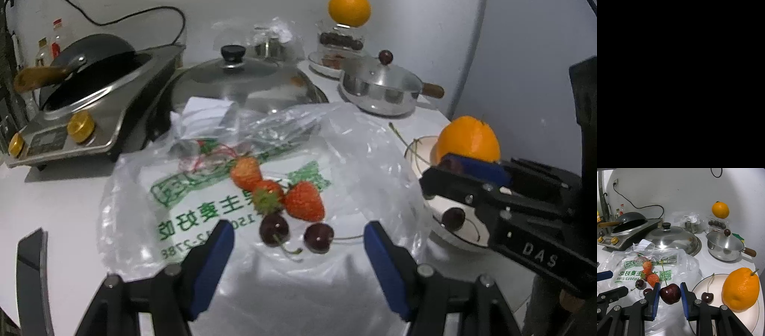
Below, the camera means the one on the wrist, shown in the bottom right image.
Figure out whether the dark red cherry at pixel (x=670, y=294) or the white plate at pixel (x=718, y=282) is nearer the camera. the dark red cherry
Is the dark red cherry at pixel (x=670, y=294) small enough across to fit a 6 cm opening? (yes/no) yes
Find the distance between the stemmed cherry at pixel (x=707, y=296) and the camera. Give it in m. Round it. 0.17 m
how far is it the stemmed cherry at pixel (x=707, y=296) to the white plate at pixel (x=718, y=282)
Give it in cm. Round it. 6 cm
